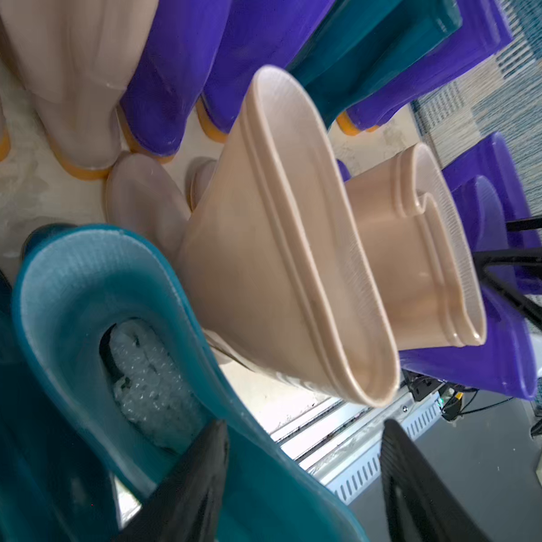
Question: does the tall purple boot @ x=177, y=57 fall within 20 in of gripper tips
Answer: yes

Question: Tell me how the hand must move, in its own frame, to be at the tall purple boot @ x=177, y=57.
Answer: 4.0 in left / 4.6 in up / 8.7 in forward

